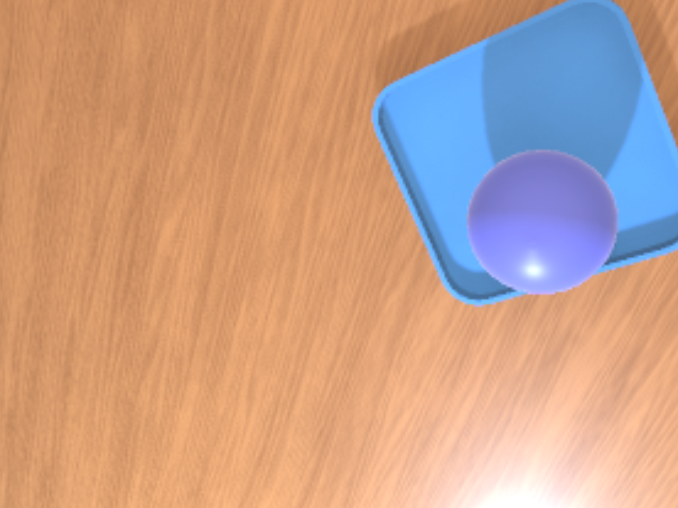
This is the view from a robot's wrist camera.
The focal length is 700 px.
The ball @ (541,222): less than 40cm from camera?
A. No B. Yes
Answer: B
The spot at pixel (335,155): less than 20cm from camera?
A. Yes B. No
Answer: B
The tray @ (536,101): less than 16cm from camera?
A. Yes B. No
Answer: B
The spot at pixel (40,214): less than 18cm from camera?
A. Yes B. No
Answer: B
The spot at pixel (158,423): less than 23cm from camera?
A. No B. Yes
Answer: A
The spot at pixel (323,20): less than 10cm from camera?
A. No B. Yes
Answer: A
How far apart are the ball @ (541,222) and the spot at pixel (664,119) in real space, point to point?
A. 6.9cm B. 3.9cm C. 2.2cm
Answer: A
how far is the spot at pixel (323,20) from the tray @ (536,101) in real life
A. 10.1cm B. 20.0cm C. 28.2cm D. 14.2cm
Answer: A
